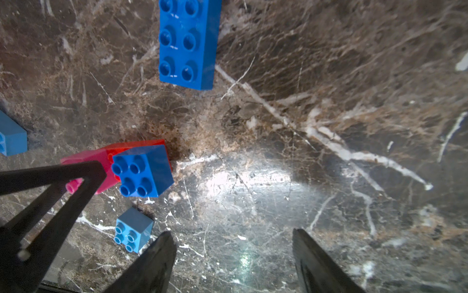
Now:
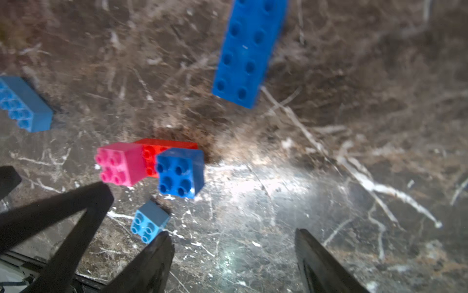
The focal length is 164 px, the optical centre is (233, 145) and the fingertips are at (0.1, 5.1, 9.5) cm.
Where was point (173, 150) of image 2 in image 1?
[132, 149]
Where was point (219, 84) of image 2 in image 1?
[163, 68]
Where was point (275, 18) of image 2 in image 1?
out of view
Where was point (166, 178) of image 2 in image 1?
[126, 179]
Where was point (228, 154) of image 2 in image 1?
[196, 146]
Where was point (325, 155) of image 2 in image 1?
[293, 129]
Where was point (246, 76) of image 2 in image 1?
[187, 53]
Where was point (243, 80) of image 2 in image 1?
[186, 59]
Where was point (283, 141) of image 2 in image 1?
[248, 121]
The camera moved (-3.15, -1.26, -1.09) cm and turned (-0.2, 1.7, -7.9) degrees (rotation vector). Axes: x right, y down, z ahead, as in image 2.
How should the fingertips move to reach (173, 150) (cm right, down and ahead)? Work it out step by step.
Same point in image 1: (132, 149)
Lens distortion: small
Corrected for the turn = (132, 149) rotated by (0.2, -1.7, 7.9) degrees = (126, 134)
Shift in x = 126 − 173 = -47 px
Pixels from centre = 126 − 233 = -107 px
Depth = (focal length × move right − pixels from centre × move ahead) / shift = (164 × (-3.15) − (-107) × (-1.09)) / (-47) = (-516.6 − 116.63) / (-47) = -633.23 / (-47) = 13.5 cm
Right of the camera = (x − centre x) × depth / focal length = (173 − 233) × 13.5 / 164 = -4.9 cm
Down from the camera = (y − centre y) × depth / focal length = (150 − 145) × 13.5 / 164 = 0.4 cm
From the fingertips = (right, down, depth) − fingertips = (-4.9, 0.4, 13.5) − (0.1, 5.1, 9.5) = (-5.0, -4.7, 4.0) cm
Between the fingers? no
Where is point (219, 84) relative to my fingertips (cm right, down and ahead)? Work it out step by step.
Same point in image 1: (163, 68)
Lens distortion: small
Corrected for the turn = (163, 68) rotated by (0.2, -1.7, 7.9) degrees = (169, 57)
Shift in x = 169 − 219 = -50 px
Pixels from centre = 169 − 233 = -64 px
Depth = (focal length × move right − pixels from centre × move ahead) / shift = (164 × (-3.15) − (-64) × (-1.09)) / (-50) = (-516.6 − 69.76) / (-50) = -586.36 / (-50) = 11.7 cm
Right of the camera ≈ -1.0 cm
Down from the camera ≈ -4.1 cm
From the fingertips = (right, down, depth) − fingertips = (-1.0, -4.1, 11.7) − (0.1, 5.1, 9.5) = (-1.1, -9.2, 2.2) cm
Between the fingers? no
